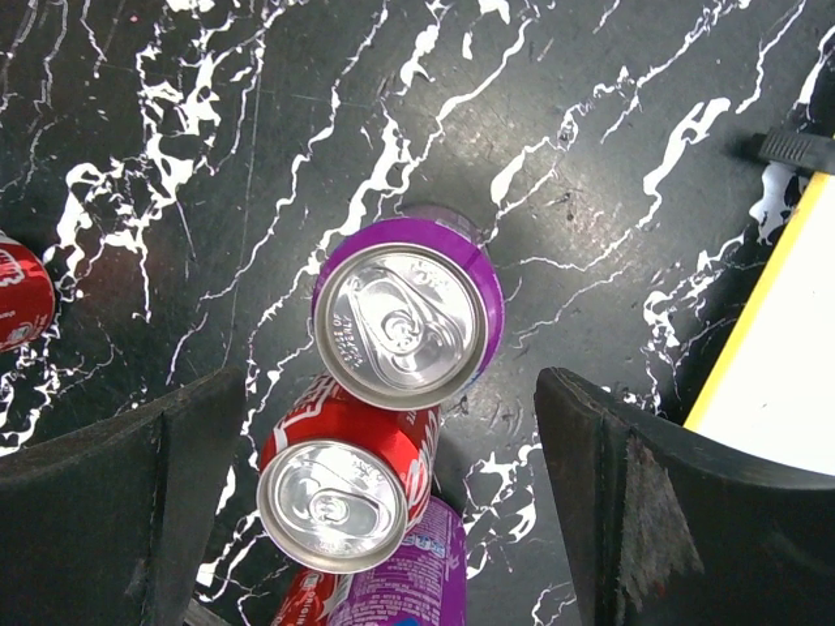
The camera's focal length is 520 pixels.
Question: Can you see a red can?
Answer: yes

